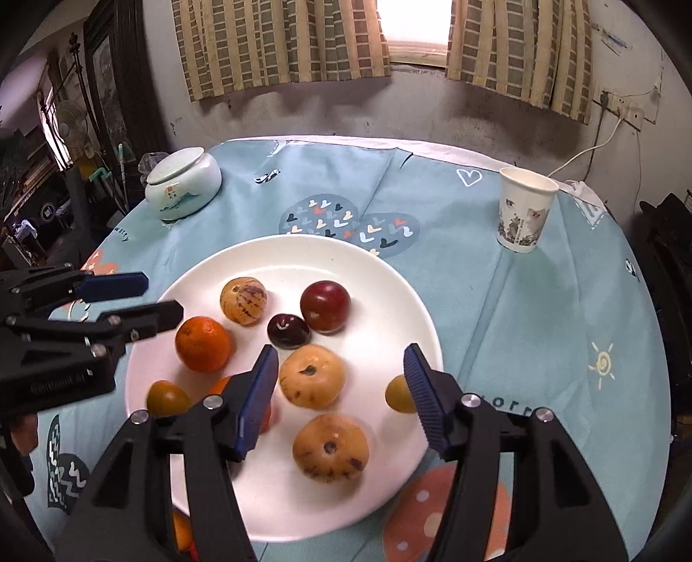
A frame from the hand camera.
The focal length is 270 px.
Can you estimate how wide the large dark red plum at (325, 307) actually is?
Just about 0.037 metres.

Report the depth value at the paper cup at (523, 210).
0.221 metres, roughly.

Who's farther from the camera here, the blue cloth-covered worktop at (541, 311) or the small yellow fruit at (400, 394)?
The blue cloth-covered worktop, I'd say.

